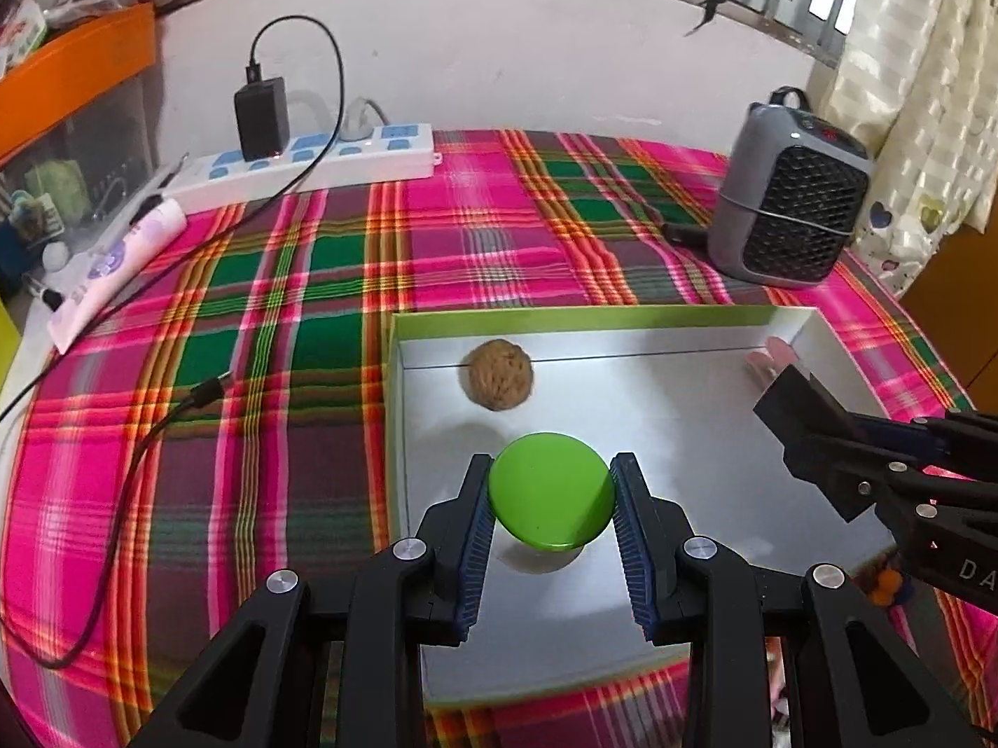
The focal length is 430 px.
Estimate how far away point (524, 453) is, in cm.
10.9
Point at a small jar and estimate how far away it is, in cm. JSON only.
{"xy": [551, 492], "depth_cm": 10.3}
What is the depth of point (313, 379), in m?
0.181
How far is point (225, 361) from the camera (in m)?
0.176
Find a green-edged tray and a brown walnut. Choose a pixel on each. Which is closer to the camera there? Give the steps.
Green-edged tray: at (693, 434), depth ≈ 19.7 cm
Brown walnut: at (501, 375), depth ≈ 17.4 cm
Depths: 17.4 < 19.7
Closer to the camera: brown walnut
